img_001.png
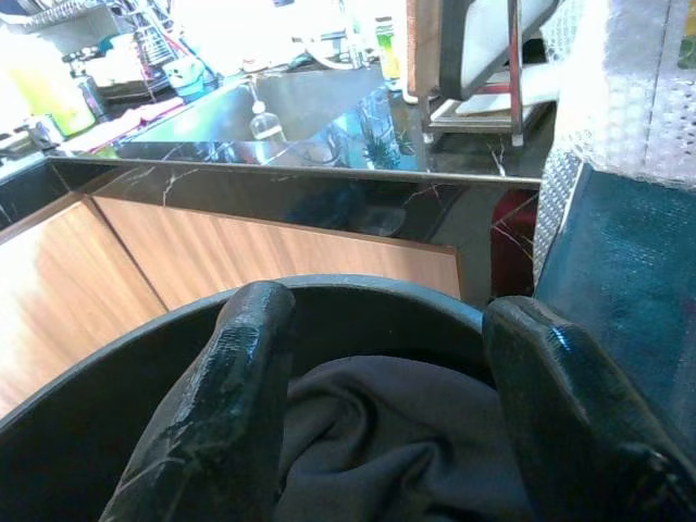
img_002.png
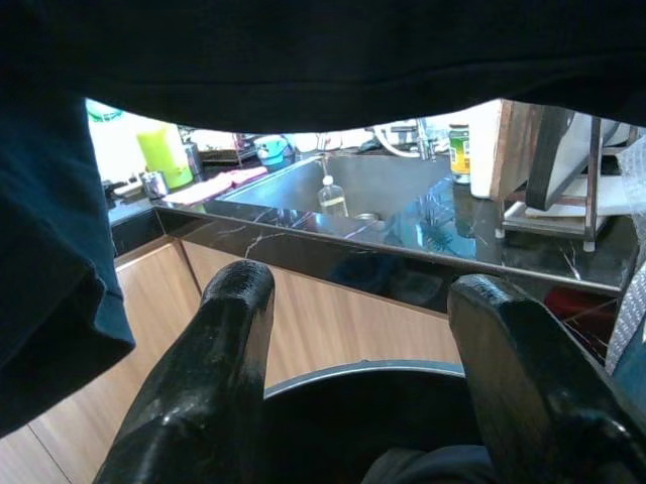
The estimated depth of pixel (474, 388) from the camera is 91 mm.
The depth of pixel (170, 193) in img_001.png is 871 mm.
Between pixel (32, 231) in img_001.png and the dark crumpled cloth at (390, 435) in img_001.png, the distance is 1187 mm.
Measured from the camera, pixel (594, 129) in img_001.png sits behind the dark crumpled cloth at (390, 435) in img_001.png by 72 mm.
